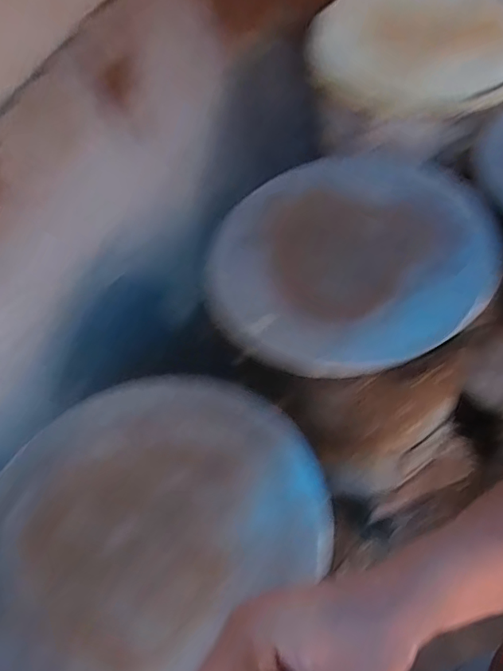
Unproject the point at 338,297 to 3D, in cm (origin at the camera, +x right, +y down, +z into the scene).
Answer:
(11.5, -4.2, 65.3)

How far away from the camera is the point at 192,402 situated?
56.9 cm

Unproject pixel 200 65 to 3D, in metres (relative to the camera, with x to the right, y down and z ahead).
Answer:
(-0.082, -0.497, 1.106)

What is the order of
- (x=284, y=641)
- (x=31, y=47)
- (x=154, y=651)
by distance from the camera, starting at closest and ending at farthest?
(x=284, y=641) → (x=154, y=651) → (x=31, y=47)

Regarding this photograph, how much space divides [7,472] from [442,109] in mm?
885

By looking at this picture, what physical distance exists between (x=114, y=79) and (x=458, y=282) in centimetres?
66.4

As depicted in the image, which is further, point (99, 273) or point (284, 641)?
point (99, 273)

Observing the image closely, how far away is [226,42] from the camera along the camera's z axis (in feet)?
3.762

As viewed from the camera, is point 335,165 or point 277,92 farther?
point 277,92

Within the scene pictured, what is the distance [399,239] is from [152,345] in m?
0.537

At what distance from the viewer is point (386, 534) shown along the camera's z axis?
1215 mm

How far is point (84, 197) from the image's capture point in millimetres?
919

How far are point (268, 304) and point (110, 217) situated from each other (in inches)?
16.25

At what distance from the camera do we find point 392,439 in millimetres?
787

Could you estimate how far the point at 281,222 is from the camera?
73.8 centimetres

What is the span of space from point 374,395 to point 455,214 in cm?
28.0

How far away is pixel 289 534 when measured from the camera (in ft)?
1.596

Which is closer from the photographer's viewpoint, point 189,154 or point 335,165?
point 335,165

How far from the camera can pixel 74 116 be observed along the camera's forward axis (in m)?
0.904

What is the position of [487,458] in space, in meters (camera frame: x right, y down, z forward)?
(0.597, 0.312, 1.178)

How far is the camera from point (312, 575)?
0.459 meters

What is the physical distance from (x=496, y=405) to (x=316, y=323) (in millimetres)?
598

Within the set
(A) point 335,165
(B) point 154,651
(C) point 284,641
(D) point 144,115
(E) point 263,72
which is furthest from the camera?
(E) point 263,72
